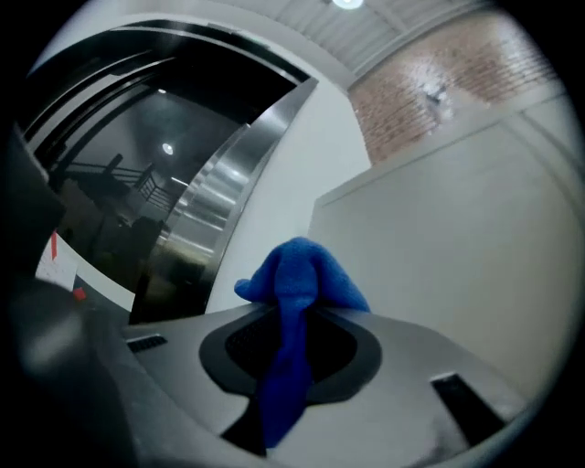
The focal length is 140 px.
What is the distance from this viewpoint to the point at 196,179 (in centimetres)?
35.8

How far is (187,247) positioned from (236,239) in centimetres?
6.6

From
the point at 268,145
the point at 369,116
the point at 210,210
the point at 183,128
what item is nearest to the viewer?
the point at 210,210

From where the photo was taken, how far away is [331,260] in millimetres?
97

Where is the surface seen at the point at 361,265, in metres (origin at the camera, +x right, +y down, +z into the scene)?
(0.066, 0.032, 0.124)

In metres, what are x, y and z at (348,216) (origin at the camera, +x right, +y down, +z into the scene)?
(0.070, -0.021, 0.167)

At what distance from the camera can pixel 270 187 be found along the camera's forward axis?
0.825 ft

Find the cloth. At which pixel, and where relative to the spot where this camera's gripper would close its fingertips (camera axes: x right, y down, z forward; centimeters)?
(297, 275), offset (1.0, -2.3, -1.2)

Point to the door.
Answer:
(457, 228)

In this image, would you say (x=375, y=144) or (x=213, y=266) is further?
(x=375, y=144)

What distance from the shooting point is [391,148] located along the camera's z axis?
638 mm

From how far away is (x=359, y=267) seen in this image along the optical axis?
12.5 centimetres

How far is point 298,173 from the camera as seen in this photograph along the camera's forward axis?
1.021ft

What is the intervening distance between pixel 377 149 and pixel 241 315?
1055 mm

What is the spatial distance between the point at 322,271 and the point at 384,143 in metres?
1.01

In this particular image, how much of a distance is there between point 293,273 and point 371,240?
0.279 ft

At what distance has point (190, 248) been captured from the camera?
14.6 cm

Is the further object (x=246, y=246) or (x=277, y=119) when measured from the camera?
(x=277, y=119)

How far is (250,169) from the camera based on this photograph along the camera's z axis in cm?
22.4
